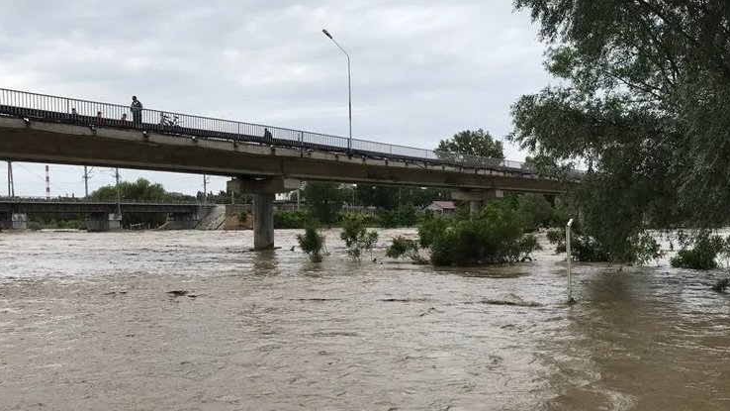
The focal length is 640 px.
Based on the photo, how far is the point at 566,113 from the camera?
1693 centimetres

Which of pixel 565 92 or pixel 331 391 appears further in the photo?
pixel 565 92

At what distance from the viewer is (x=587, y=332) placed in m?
11.0

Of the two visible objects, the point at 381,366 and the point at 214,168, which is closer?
the point at 381,366

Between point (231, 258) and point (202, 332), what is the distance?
2364cm

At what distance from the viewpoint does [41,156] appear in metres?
31.6

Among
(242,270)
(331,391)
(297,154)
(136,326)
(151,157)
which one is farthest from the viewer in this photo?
(297,154)

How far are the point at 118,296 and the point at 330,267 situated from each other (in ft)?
35.4

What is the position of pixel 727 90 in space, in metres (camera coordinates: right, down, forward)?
(6.75, -2.14, 11.84)

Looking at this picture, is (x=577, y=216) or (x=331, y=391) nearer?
(x=331, y=391)

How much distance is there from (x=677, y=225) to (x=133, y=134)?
2641cm

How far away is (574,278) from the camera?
70.6 feet

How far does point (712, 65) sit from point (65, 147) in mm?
28952

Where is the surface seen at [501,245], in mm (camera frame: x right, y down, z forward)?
(6014, 1736, 28052)

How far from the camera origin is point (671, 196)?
1577 centimetres

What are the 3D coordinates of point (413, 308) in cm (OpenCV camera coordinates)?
(109, 229, 1427)

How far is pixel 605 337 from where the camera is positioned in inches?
412

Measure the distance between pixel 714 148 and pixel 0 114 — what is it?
27927mm

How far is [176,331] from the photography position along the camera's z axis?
37.7ft

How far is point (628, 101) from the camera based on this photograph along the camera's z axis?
1720cm

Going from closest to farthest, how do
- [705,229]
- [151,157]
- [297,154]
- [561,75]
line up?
[705,229] → [561,75] → [151,157] → [297,154]

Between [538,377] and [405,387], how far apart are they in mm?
1686

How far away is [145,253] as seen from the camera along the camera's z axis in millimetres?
41633
